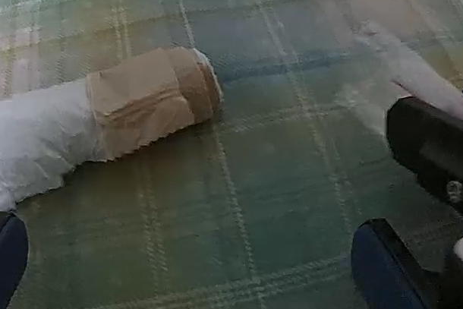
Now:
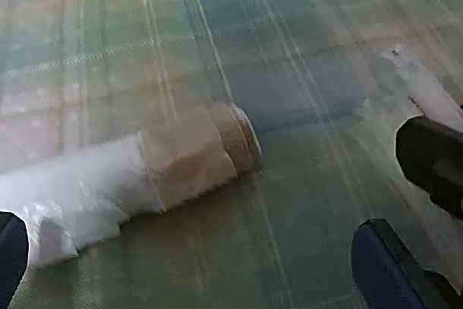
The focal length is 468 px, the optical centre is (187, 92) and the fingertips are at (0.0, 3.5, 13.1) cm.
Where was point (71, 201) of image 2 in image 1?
[12, 149]
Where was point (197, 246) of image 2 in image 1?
[147, 200]
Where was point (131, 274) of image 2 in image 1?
[74, 230]
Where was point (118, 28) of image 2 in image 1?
out of view
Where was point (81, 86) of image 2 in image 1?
[33, 30]
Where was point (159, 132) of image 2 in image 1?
[110, 74]
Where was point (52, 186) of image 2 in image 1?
out of view
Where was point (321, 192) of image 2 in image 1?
[288, 148]
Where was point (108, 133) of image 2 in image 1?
[58, 77]
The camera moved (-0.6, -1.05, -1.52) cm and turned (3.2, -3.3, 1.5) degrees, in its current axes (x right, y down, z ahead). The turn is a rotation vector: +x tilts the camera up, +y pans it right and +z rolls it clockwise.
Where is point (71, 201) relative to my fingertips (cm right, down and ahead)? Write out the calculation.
Match in image 1: (12, 149)
Lens distortion: too large to triangulate
Depth by eye: about 14.1 cm
Right of the camera: about -3.6 cm
Down from the camera: about 3.4 cm
From the fingertips = (right, down, depth) - fingertips = (-3.6, 3.4, 14.1) - (0.0, 3.5, 13.1) = (-3.6, -0.1, 1.0) cm
Would the fingertips close on that exact spot? maybe
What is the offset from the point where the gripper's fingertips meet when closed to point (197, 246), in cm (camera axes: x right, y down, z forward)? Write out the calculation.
Match in image 1: (147, 200)
Lens distortion: small
Without the rotation = (147, 200) rotated by (-3.2, 3.3, -1.5) degrees = (177, 228)
Disparity in x = 177 - 197 = -20 px
Pixels from centre = 177 - 187 = -10 px
Depth = (focal length * move right - pixels from centre * move ahead) / disparity = (468 * (-0.6) - (-10) * (-1.52)) / (-20) = (-280.8 - 15.2) / (-20) = -296 / (-20) = 14.8 cm
Right of the camera = (x - centre x) * depth / focal length = (197 - 187) * 14.8 / 468 = 0.3 cm
Down from the camera = (y - centre y) * depth / focal length = (246 - 92) * 14.8 / 468 = 4.9 cm
From the fingertips = (right, down, depth) - fingertips = (0.3, 4.9, 14.8) - (0.0, 3.5, 13.1) = (0.3, 1.4, 1.7) cm
Would the fingertips close on that exact spot? no
